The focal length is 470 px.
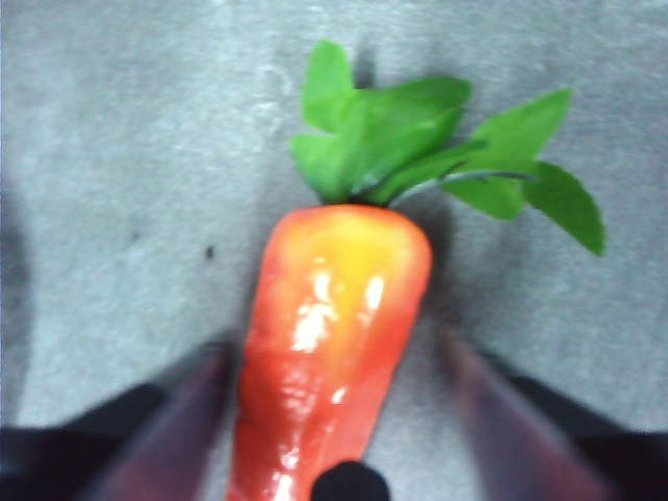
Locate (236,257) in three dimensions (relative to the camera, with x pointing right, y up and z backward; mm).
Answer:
(-33, -3, -145)

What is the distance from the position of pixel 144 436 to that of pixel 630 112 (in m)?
0.152

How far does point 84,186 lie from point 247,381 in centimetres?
8.9

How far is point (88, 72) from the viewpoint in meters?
0.156

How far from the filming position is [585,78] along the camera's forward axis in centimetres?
14.2

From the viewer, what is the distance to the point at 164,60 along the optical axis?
0.154 meters

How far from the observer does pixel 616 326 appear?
134 mm

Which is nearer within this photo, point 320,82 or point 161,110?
point 320,82

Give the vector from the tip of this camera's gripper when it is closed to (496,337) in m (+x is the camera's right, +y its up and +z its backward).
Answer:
(0.044, 0.000, -0.002)

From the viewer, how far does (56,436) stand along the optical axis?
6.0 centimetres

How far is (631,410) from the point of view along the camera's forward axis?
131 mm

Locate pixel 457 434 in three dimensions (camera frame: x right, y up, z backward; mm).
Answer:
(33, -53, -134)

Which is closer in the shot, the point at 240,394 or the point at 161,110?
the point at 240,394

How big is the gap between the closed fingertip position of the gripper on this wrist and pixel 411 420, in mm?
31

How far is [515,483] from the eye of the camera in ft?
0.310

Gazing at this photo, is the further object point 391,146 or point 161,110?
point 161,110

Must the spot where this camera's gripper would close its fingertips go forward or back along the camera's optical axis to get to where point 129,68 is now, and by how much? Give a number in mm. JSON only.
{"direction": "forward", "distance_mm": 21}

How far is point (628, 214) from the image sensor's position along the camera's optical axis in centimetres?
13.7

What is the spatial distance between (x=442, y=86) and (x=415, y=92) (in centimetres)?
1.0

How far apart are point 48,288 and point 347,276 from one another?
4.13 inches

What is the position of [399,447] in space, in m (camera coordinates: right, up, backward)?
(0.016, -0.057, -0.135)

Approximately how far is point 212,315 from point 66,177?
2.61 inches

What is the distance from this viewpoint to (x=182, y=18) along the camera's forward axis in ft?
0.510

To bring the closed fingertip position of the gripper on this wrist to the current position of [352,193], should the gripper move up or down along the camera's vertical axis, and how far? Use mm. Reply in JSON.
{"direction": "up", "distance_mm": 39}

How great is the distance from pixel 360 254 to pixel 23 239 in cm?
11.7
